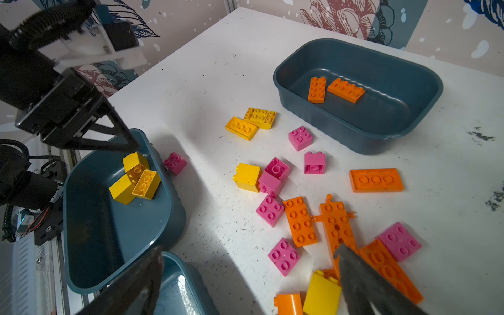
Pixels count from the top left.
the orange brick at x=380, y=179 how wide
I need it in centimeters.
approx. 3.4 centimeters

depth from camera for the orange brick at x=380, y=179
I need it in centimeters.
approx. 26.0 centimeters

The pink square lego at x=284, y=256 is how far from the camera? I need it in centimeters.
approx. 23.3 centimeters

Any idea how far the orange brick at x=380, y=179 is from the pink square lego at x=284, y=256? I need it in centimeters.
approx. 17.4 centimeters

